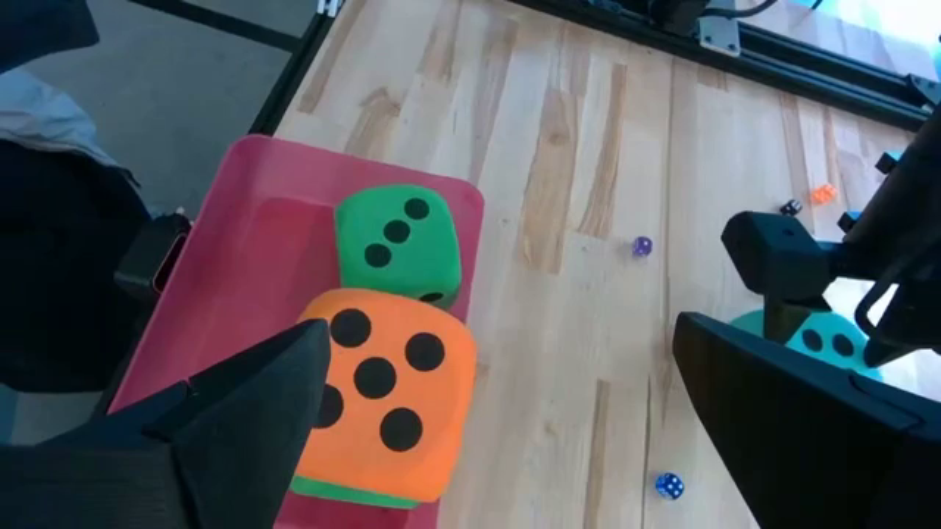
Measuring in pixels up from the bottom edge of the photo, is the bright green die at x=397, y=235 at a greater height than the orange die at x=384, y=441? yes
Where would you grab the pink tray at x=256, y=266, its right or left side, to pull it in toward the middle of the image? right
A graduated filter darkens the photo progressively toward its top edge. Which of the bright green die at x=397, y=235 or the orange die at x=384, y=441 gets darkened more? the bright green die
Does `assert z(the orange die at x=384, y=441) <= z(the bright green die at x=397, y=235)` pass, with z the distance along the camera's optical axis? yes
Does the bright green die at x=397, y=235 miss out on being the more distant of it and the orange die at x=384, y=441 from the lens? no
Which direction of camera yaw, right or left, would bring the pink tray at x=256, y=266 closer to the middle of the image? left
